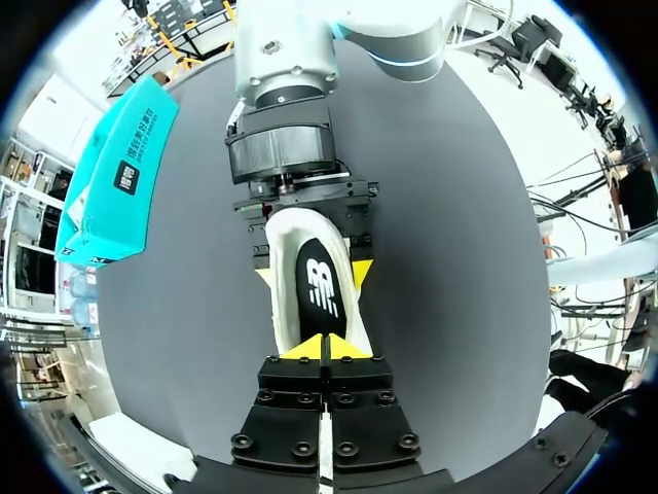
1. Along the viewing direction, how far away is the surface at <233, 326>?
Approximately 10.2 inches.
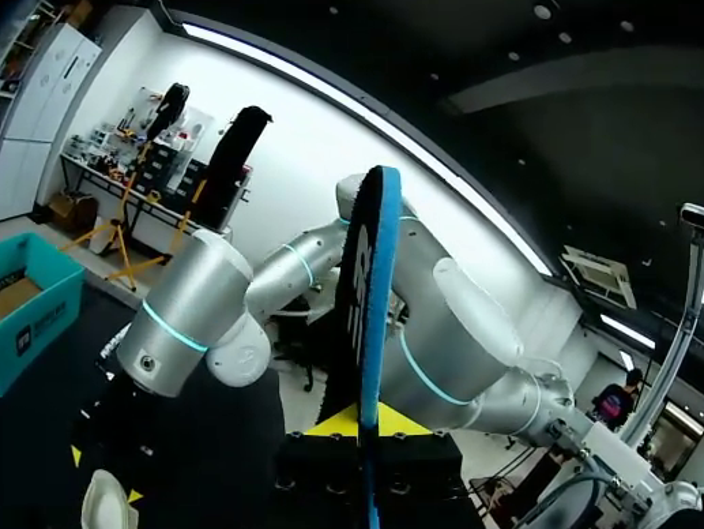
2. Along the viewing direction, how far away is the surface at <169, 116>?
Approximately 73.8 inches.
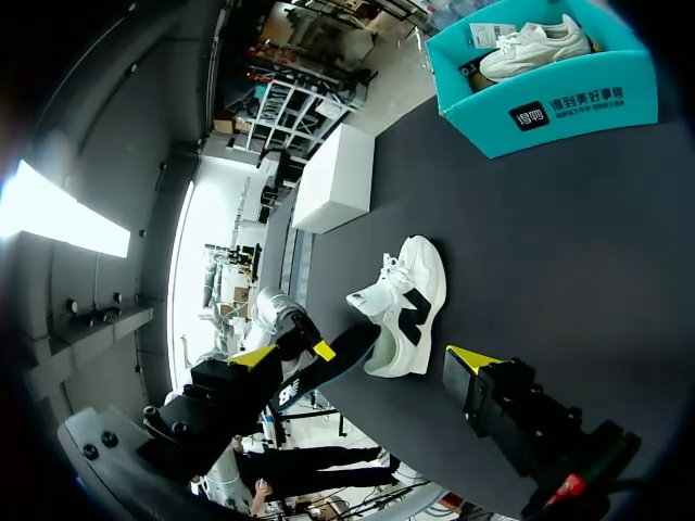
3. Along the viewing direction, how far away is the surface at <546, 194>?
Approximately 10.4 inches.
